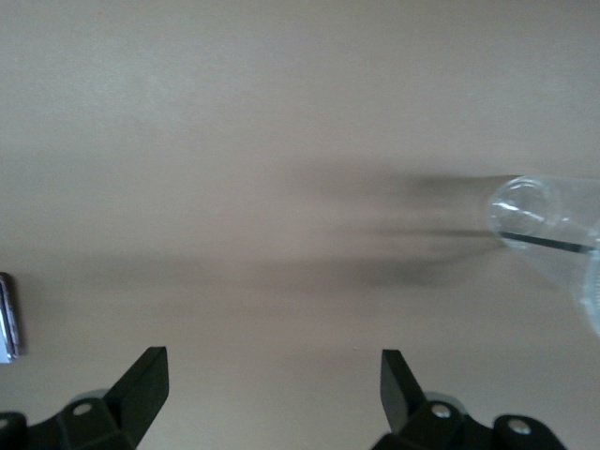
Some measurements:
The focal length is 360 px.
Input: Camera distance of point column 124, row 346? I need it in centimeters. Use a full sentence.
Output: The z-distance from the camera to point column 124, row 346 is 34.7 centimeters.
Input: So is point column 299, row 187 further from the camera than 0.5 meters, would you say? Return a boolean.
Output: false
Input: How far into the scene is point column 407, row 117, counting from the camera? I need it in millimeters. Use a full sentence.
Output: Seen from the camera, point column 407, row 117 lies at a depth of 294 millimeters.
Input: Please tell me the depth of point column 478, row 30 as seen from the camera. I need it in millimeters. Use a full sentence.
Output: Point column 478, row 30 has a depth from the camera of 278 millimeters.
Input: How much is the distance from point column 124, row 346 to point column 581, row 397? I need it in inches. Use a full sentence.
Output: The vector from point column 124, row 346 to point column 581, row 397 has a length of 18.2 inches.
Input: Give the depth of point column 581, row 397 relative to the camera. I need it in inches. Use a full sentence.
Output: Point column 581, row 397 has a depth from the camera of 14.6 inches.
